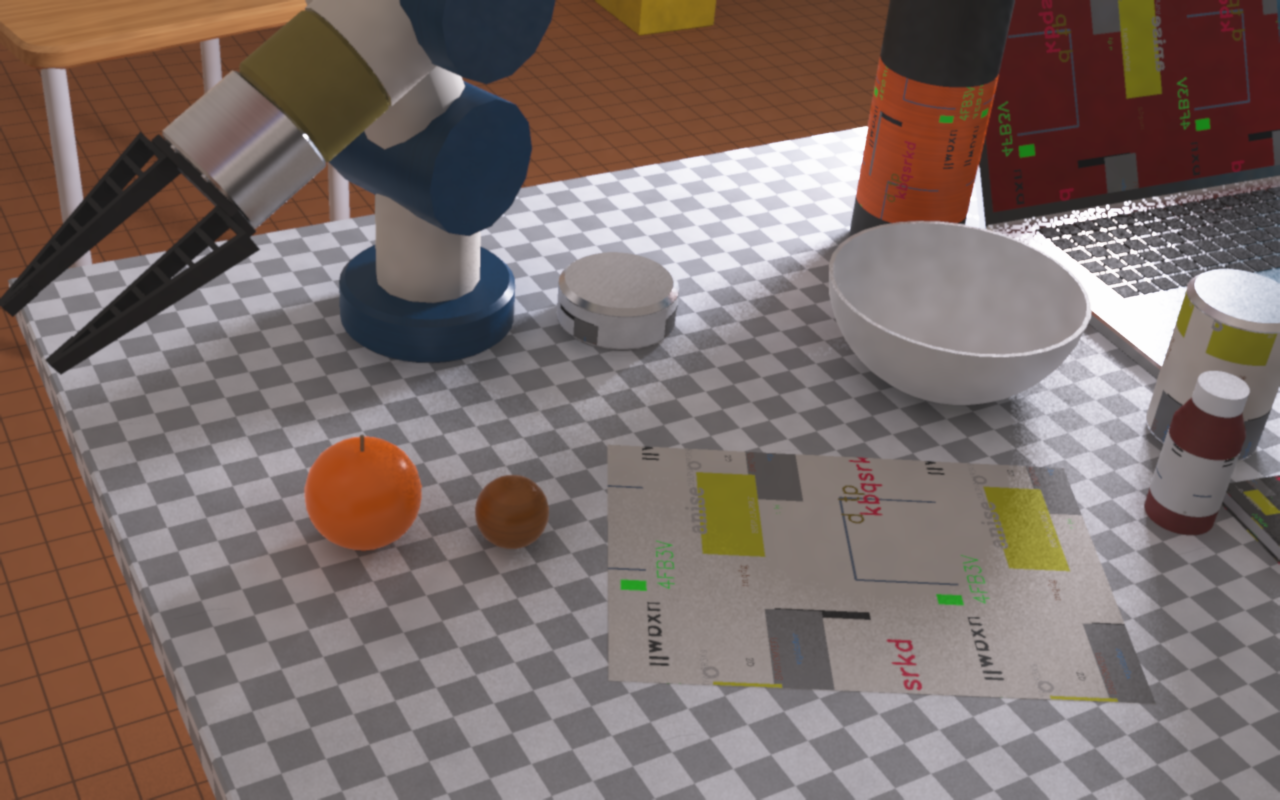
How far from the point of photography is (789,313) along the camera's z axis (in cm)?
116.4

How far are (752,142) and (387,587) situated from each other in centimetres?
209.2

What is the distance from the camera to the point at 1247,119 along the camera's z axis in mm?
1377

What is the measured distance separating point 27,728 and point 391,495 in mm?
918

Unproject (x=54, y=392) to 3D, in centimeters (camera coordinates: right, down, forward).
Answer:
(-37.6, -0.5, 102.1)

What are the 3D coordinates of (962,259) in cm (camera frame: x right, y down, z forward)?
(23.4, -10.2, 115.4)

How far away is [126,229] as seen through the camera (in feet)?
8.01

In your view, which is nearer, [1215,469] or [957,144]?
[1215,469]

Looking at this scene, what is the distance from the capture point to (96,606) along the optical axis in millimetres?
1761

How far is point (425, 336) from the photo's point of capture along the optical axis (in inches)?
41.60

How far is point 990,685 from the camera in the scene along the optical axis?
2.825ft

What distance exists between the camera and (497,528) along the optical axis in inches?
35.37

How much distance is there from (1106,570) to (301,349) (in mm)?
541

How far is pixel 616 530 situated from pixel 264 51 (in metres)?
0.34

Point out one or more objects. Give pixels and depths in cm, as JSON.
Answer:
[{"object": "ball", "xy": [512, 511], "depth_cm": 89.6}, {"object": "laptop", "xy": [1138, 151], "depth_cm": 133.2}]

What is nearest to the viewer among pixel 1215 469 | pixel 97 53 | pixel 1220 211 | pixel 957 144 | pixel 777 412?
pixel 1215 469

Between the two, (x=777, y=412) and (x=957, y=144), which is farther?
(x=957, y=144)

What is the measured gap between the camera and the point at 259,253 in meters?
1.18
